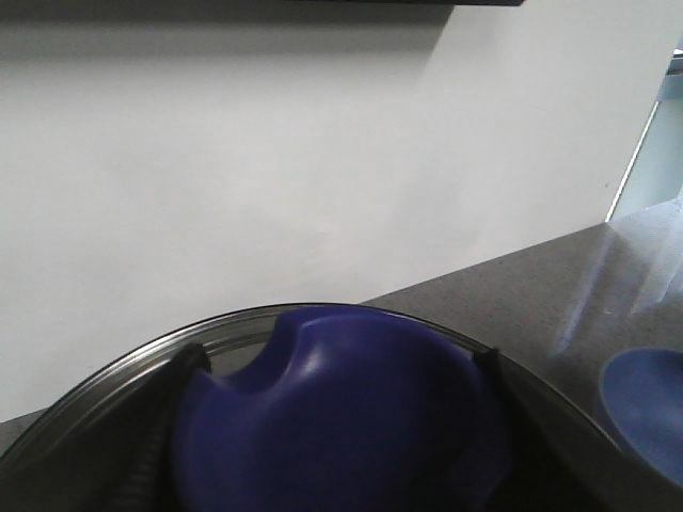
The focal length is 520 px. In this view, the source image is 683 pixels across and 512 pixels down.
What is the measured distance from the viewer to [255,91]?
14.29 inches

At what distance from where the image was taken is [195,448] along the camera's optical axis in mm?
94

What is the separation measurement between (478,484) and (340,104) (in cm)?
34.8

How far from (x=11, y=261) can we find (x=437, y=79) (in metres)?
0.345

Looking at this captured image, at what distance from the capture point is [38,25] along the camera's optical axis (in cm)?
27.7

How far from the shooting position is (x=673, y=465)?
0.381 metres

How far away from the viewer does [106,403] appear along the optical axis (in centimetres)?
17.5

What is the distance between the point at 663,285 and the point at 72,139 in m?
0.659

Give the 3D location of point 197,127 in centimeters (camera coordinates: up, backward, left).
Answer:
(7.2, -35.3, 9.7)

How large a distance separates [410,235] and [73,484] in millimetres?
490

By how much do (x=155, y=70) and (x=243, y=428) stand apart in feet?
0.899

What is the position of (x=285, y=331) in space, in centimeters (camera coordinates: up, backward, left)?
(-2.3, -12.4, 1.3)

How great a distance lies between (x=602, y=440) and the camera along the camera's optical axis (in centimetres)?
7.7

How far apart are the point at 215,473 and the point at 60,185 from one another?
0.284 meters

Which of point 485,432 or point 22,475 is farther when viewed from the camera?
point 485,432

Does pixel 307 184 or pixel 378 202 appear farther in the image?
pixel 378 202

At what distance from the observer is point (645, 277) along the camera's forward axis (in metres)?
0.661

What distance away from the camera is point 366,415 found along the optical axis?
110 millimetres

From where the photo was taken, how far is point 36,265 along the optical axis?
0.340 metres

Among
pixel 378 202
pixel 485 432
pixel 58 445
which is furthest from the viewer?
pixel 378 202

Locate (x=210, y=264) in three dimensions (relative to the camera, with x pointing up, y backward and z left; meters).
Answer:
(-0.023, -0.417, 0.104)

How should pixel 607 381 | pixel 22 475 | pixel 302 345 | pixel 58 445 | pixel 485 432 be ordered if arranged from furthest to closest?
pixel 607 381 > pixel 58 445 > pixel 302 345 > pixel 485 432 > pixel 22 475

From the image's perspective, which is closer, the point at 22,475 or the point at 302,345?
the point at 22,475
